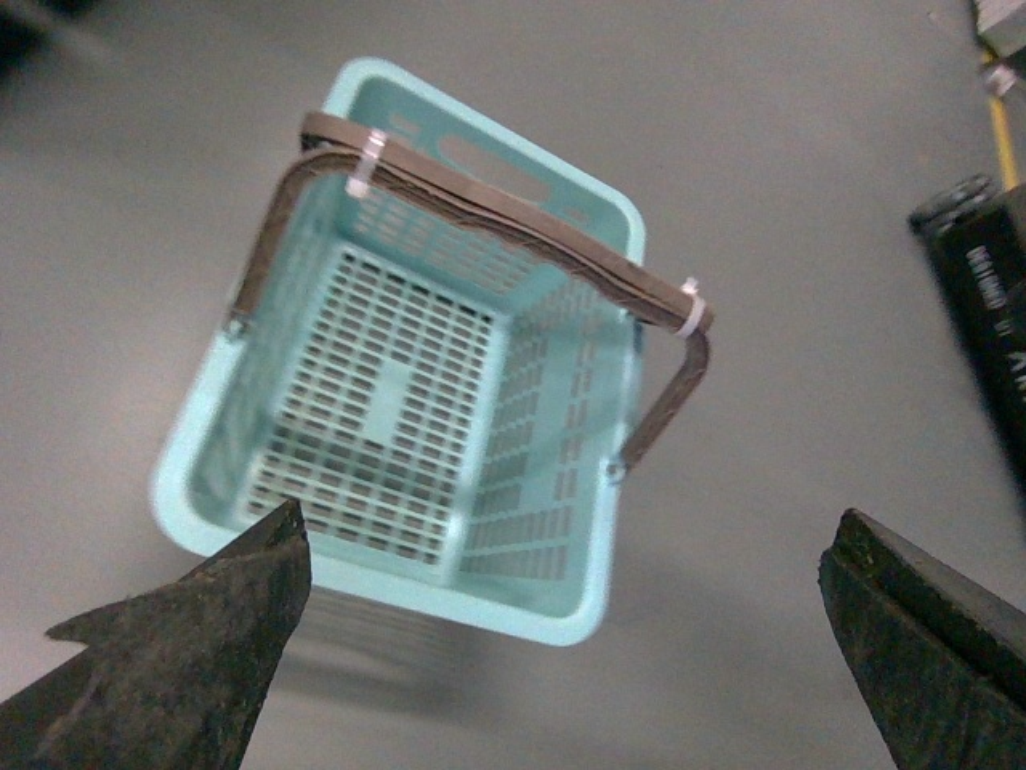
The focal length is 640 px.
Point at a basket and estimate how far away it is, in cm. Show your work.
Position in the image: (597, 579)
Opposite edges: (240, 285), (640, 457)
Apparent size = √((640 − 240)² + (457 − 285)²) = 435 px
Actual size ≈ 28.0 cm
Distance = focal length × actual size ÷ apparent size = 640 × 28.0 ÷ 435 = 41.2 cm
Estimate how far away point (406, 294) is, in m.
0.64
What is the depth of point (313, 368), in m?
0.58
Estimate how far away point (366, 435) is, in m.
0.58
